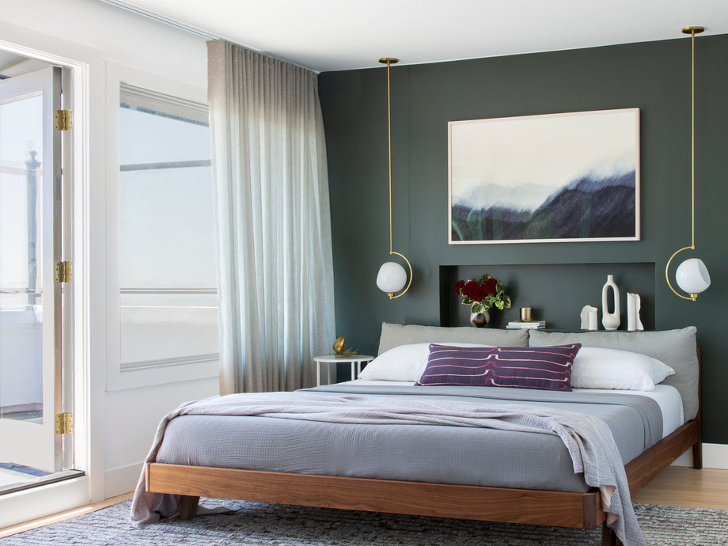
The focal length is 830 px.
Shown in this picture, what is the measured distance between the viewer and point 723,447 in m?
4.94

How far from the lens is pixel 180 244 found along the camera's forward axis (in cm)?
479

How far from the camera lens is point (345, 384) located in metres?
4.73

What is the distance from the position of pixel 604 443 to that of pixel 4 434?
314 centimetres

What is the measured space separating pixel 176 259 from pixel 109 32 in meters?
1.28

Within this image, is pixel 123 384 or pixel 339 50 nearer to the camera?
pixel 123 384

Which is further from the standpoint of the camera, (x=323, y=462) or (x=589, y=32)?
(x=589, y=32)

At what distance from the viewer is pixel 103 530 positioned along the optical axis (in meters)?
3.57

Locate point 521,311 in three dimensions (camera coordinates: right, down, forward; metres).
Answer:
(1.02, 0.25, 5.40)

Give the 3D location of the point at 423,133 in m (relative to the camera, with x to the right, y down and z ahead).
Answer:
(0.40, -0.94, 5.63)

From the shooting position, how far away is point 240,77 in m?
5.00

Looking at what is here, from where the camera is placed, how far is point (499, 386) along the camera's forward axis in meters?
4.46

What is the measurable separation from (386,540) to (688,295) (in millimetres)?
2625

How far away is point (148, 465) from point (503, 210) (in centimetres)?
285

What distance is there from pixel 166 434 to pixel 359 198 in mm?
2635

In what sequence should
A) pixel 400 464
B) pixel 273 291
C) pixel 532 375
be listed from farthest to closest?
pixel 273 291 > pixel 532 375 > pixel 400 464

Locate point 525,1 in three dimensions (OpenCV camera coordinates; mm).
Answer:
(833, -1399, 4309)

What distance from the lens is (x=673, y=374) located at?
4751 mm

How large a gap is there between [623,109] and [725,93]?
0.57 m

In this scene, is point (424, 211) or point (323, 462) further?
point (424, 211)

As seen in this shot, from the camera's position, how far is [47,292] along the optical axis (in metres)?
4.13

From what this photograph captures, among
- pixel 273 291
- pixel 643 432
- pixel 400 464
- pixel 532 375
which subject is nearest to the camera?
pixel 400 464

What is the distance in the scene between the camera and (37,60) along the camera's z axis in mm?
4434
